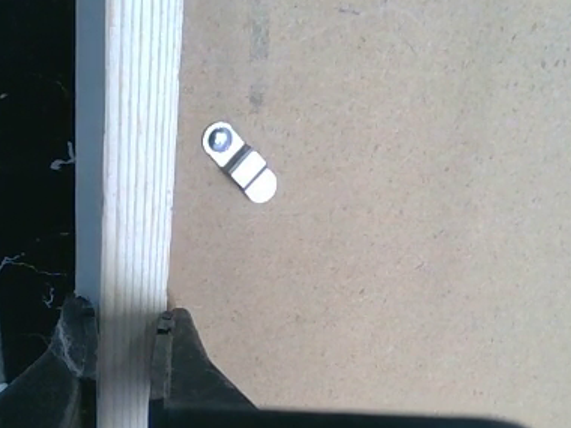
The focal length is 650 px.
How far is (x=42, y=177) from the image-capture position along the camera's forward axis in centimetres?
19.5

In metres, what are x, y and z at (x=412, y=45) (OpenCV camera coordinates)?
(0.036, -0.049, 0.201)

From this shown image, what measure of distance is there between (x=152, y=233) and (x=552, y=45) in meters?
0.15

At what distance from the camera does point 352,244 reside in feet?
0.70

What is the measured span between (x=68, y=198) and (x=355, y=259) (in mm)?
94

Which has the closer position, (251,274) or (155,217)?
(155,217)

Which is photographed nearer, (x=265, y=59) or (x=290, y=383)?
(x=265, y=59)

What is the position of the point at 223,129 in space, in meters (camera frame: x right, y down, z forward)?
(-0.018, -0.023, 0.183)

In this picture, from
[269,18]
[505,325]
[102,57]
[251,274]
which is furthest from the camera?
[505,325]

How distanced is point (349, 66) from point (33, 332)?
127mm

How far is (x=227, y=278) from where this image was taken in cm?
19.7

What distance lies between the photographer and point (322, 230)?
8.12 inches

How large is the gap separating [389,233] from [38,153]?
0.375 feet

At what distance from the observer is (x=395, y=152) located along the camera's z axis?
21.0 centimetres

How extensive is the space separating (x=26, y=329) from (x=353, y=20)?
0.14m

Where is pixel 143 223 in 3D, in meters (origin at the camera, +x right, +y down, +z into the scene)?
(-0.029, 0.002, 0.130)

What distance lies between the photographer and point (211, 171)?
18.5cm

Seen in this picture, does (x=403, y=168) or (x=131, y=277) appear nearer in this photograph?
(x=131, y=277)

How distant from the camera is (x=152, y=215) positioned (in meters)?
0.13

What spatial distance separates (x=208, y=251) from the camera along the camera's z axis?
0.19 metres

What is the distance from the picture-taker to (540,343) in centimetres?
26.6

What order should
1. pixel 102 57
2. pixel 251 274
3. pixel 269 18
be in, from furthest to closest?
pixel 251 274 → pixel 269 18 → pixel 102 57

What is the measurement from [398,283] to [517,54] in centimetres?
8.0
